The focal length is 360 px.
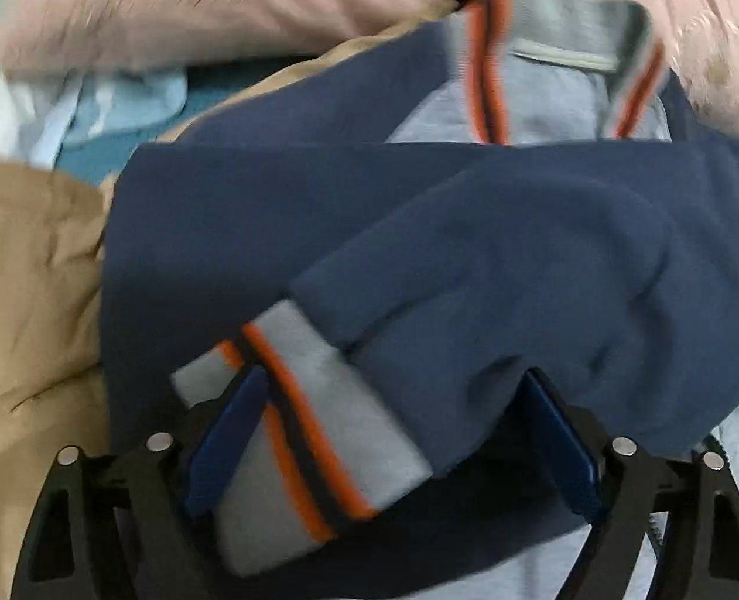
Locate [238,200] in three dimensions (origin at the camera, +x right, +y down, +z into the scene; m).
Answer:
(-0.050, -0.036, 0.124)

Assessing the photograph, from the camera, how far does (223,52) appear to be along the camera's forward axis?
0.18 m

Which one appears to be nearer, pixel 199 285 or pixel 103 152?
pixel 199 285

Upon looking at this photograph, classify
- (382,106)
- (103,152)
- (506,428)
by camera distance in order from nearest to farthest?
(506,428) < (382,106) < (103,152)

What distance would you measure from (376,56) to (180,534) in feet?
0.58

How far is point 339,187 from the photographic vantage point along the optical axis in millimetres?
125

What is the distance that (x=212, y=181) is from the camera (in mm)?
123

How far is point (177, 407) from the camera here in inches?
4.11

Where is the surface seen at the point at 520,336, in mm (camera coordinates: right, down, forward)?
(50, 13, 110)

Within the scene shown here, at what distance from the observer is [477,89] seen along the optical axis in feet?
0.43

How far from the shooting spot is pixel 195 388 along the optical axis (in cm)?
10.5

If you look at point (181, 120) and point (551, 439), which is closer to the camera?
point (551, 439)

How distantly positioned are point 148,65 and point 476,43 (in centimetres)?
21.8

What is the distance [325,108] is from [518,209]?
0.09 meters

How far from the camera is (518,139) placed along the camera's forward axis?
0.467ft

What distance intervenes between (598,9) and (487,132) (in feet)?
0.36

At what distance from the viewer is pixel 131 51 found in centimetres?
15.3

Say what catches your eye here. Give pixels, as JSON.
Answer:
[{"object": "navy blue jacket", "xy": [450, 226]}]
